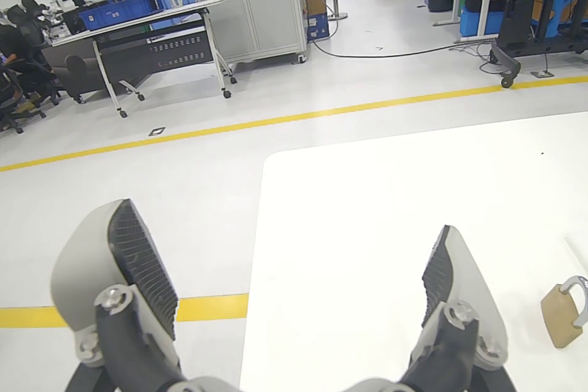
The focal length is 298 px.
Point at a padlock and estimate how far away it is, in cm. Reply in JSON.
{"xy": [568, 312], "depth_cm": 23.0}
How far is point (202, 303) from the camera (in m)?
1.12
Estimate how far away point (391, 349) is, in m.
0.27
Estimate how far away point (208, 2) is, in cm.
222.7
